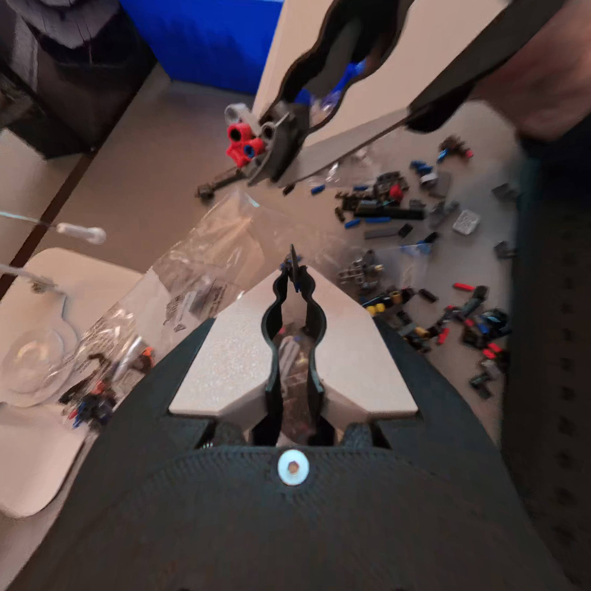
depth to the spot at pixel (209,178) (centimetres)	30
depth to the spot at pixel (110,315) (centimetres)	21
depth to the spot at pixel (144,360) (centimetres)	22
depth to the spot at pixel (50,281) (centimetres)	25
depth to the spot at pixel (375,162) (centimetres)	28
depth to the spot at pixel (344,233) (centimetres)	26
